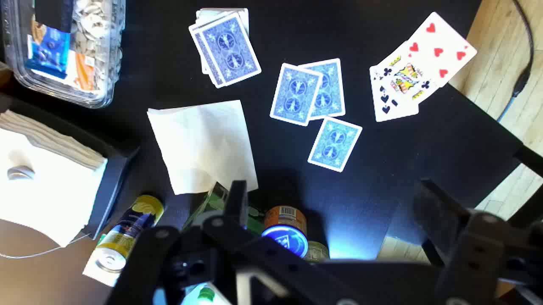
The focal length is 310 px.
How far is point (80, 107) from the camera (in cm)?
51.9
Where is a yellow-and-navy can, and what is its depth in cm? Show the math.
Location: (140, 218)
Edge pixels: (101, 268), (154, 197)
Size in pixels = sqrt((154 - 101)**2 + (268 - 197)**2) = 89 px
Real size ~ 14.5 cm
Depth = focal length * real size / size in pixels = 310 * 14.5 / 89 = 50.5 cm
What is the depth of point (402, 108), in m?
0.477
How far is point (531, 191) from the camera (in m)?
1.316
